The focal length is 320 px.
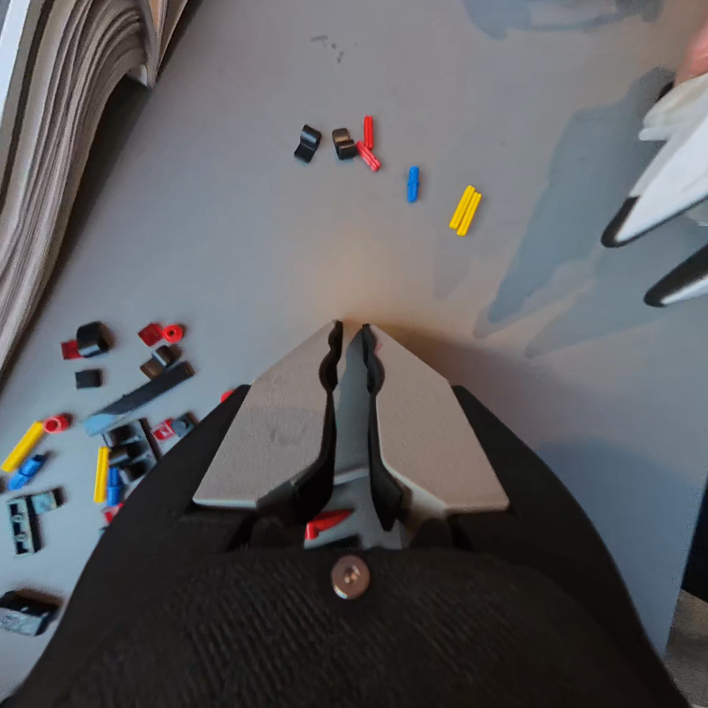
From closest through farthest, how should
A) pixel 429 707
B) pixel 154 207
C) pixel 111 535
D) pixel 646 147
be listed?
1. pixel 429 707
2. pixel 111 535
3. pixel 154 207
4. pixel 646 147

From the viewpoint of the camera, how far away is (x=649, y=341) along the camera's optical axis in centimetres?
17.9

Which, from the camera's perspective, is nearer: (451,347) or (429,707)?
(429,707)

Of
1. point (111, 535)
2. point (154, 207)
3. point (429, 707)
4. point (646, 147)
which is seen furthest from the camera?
point (646, 147)

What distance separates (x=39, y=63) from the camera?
0.337 feet

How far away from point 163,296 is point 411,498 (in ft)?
0.45

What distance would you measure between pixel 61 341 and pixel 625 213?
0.726 ft

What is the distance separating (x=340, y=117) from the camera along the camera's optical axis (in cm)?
15.8

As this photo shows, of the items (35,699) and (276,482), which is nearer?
(35,699)

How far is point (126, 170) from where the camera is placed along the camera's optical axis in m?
0.14

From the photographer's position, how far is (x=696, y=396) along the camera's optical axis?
0.18 metres

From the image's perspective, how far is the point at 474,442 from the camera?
7.7 cm

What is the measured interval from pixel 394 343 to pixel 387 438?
45 millimetres

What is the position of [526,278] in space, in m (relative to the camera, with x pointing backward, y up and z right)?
(-0.170, 0.040, 0.092)

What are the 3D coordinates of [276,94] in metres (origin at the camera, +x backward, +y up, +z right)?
(-0.154, 0.125, -0.037)

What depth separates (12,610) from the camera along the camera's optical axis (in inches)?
4.94

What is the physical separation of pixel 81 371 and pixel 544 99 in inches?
10.53

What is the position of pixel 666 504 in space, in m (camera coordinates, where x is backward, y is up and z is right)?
(-0.177, -0.085, 0.175)

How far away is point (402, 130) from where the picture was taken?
16.2 cm

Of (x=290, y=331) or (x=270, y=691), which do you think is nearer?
(x=270, y=691)

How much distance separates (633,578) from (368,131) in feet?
0.90

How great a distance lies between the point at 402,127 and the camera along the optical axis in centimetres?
16.2

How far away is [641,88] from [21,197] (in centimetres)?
30.6
